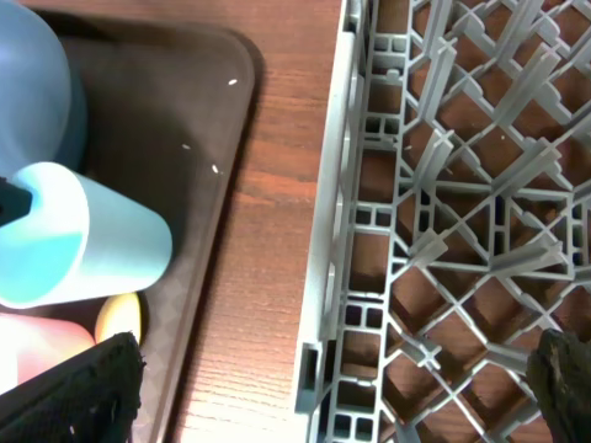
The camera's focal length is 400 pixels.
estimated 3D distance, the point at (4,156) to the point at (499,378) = 40.5 cm
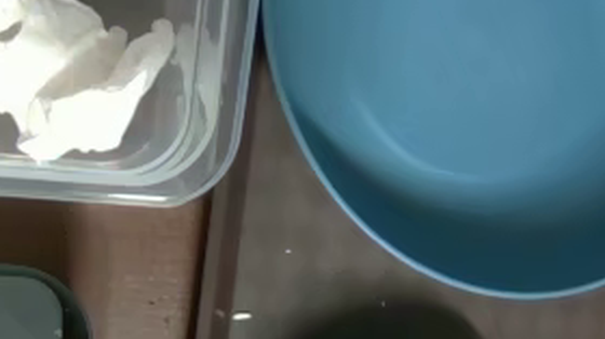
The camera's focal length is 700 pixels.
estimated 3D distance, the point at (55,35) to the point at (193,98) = 6.2 cm
